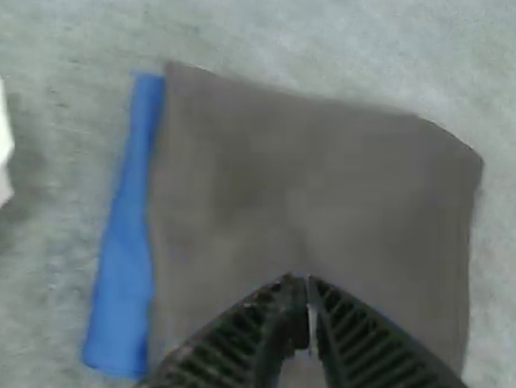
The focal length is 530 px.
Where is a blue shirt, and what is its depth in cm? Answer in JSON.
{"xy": [133, 226], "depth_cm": 24.1}
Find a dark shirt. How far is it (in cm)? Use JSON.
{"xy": [320, 191], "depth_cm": 29.1}
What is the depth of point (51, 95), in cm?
25.1
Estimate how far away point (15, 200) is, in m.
0.243
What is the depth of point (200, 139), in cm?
25.6
